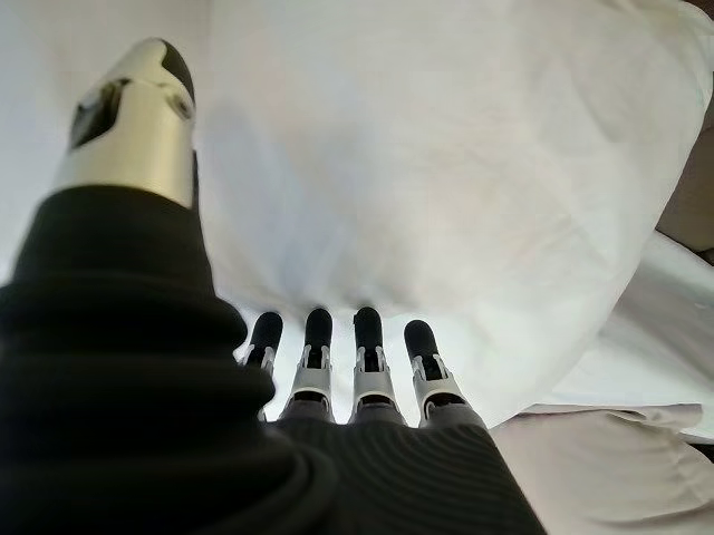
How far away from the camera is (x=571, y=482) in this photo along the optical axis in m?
0.446

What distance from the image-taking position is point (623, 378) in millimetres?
348

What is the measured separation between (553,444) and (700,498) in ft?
0.578

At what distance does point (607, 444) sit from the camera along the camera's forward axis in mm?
420

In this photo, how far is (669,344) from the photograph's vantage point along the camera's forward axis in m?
0.356

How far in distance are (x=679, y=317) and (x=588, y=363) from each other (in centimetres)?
12.9

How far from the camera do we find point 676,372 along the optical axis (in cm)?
34.9

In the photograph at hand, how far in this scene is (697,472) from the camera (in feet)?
1.410

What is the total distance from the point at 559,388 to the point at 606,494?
0.170m

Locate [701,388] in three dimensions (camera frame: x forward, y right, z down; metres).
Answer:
(0.356, 0.368, 0.141)

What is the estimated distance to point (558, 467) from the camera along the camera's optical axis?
17.74 inches

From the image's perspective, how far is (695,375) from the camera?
35.8cm

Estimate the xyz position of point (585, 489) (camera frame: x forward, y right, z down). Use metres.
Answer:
(0.440, 0.310, 0.299)

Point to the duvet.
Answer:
(446,166)
